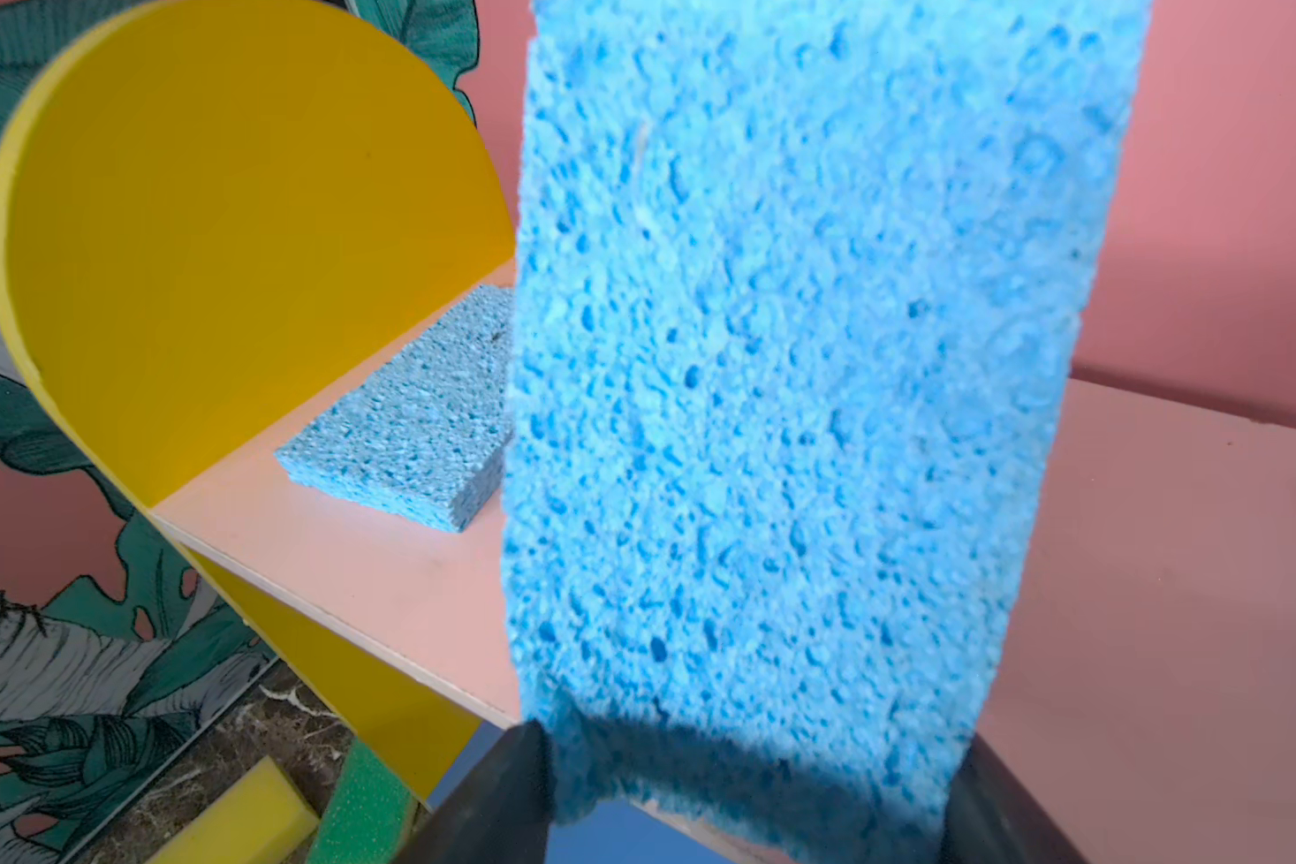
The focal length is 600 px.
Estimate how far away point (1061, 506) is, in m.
0.197
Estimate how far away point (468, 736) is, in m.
0.410
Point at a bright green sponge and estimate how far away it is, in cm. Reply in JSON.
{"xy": [371, 810], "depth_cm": 49.5}
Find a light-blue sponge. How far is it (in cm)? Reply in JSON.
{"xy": [400, 450], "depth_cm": 20.8}
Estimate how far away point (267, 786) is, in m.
0.502
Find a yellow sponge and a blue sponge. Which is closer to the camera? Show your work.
Yellow sponge: at (241, 836), depth ≈ 47.6 cm
Blue sponge: at (824, 137), depth ≈ 6.6 cm
Comparison: 6.6 < 47.6
Closer: blue sponge
